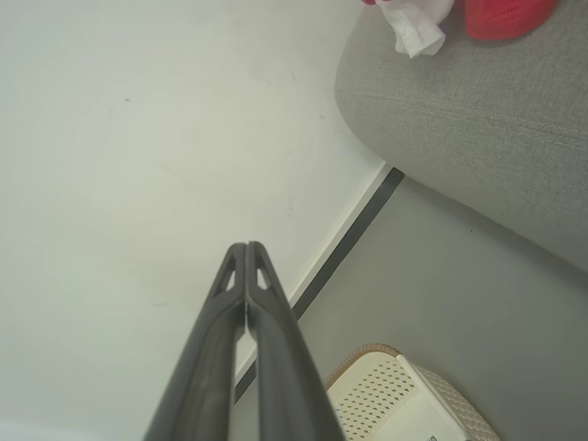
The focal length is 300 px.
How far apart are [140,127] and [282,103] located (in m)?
0.261

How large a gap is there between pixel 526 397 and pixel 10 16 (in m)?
0.875

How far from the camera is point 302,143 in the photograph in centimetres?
60.8

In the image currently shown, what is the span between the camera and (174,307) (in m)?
0.687

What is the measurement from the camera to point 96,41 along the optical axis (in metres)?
0.421

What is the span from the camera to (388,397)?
1.644 ft

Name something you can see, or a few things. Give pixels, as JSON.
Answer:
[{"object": "clothing", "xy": [507, 15]}]

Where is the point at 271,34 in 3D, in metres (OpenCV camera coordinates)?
(-0.039, -0.317, 0.502)

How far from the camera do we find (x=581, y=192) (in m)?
0.182

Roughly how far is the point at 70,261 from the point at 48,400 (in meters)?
0.453

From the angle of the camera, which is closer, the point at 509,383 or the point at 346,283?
the point at 509,383

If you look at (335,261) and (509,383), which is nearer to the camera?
(509,383)

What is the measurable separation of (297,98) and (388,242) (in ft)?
1.183

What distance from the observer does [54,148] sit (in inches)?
18.19

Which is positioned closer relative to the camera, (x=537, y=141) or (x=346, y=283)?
(x=537, y=141)

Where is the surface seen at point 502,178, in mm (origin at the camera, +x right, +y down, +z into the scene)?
(150, -30, 233)

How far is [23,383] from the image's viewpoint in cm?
64.5

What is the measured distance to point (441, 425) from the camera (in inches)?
17.46
